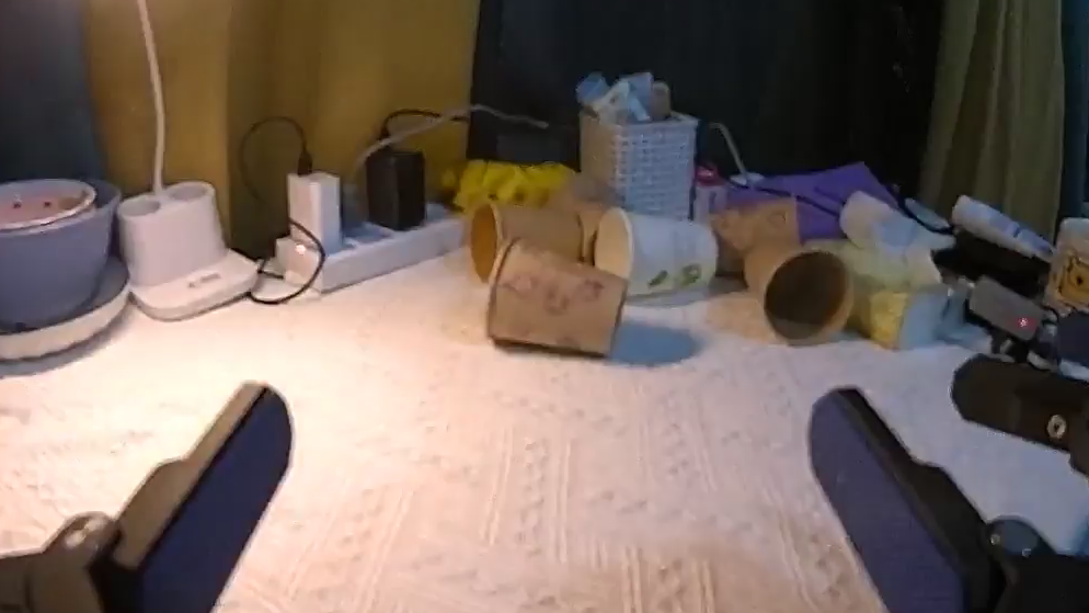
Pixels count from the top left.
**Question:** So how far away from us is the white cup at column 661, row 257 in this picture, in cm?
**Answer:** 51.0 cm.

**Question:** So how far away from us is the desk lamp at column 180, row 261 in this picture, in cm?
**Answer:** 48.1 cm.

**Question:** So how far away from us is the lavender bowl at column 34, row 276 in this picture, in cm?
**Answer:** 35.5 cm.

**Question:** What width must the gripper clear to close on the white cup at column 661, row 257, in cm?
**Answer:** 6.1 cm.

